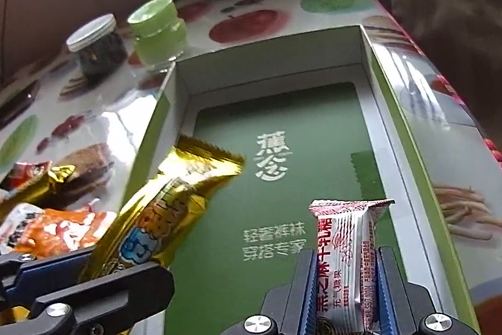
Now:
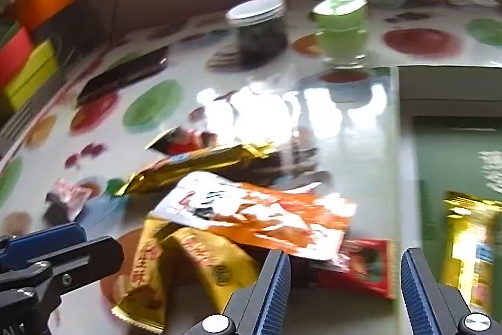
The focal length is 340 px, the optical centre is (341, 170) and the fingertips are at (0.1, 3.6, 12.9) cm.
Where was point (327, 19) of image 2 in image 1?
[139, 26]
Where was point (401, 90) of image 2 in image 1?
[178, 84]
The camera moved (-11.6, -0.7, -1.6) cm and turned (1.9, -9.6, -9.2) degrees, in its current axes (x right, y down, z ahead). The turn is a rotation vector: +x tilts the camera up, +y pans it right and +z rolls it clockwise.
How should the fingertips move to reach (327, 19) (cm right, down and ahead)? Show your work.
In image 1: (139, 26)
Lens distortion: too large to triangulate
Estimated depth: about 31.8 cm
Right of the camera: about -1.4 cm
Down from the camera: about -15.2 cm
From the fingertips = (right, down, depth) - fingertips = (-1.4, -15.2, 31.8) - (0.1, 3.6, 12.9) = (-1.5, -18.8, 18.9) cm
Is that point where the fingertips would close? no
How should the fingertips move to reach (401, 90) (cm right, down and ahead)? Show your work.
In image 1: (178, 84)
Lens distortion: too large to triangulate
Estimated depth: about 27.8 cm
Right of the camera: about 5.0 cm
Down from the camera: about -6.7 cm
From the fingertips = (right, down, depth) - fingertips = (5.0, -6.7, 27.8) - (0.1, 3.6, 12.9) = (4.9, -10.3, 14.9) cm
Is that point where the fingertips would close? no
